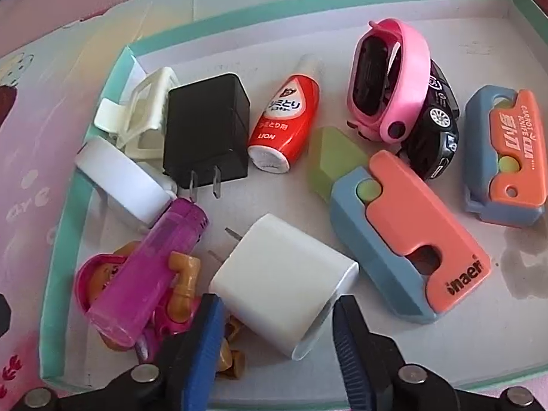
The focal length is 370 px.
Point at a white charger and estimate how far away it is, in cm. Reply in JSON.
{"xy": [282, 281], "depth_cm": 13.0}
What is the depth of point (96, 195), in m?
0.20
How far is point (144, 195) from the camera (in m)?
0.16
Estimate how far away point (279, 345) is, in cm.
12.3
